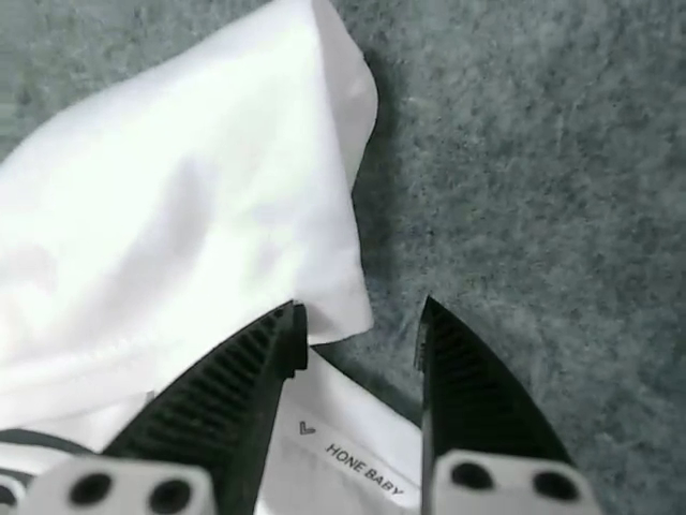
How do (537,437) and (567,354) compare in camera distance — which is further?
(567,354)

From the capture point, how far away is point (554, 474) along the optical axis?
0.077 meters

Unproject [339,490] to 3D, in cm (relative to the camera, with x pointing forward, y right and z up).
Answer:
(15.6, 0.1, -7.7)

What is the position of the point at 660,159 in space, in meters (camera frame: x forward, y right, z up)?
(0.123, 0.081, 0.023)

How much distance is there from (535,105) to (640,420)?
94 millimetres

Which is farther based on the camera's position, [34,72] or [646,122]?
[34,72]

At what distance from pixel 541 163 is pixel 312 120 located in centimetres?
6.1

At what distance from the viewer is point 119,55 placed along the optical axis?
0.142 meters

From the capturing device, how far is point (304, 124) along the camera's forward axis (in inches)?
4.53

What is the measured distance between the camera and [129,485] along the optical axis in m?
0.074

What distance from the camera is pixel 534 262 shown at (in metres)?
0.134

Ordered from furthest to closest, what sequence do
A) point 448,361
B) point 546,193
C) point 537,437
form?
1. point 546,193
2. point 448,361
3. point 537,437

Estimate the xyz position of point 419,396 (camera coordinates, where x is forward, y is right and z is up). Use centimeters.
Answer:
(15.0, 2.6, -4.5)

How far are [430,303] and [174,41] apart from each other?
0.336ft

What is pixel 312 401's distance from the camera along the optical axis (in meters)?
0.150

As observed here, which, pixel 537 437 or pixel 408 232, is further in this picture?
pixel 408 232

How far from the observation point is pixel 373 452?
0.152 meters

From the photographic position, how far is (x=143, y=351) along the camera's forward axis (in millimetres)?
141

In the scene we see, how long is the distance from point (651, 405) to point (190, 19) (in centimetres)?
16.9

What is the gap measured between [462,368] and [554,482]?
0.031m

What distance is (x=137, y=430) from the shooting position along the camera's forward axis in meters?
0.086

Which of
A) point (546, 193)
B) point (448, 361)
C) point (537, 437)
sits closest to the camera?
point (537, 437)

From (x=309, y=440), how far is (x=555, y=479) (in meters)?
0.091
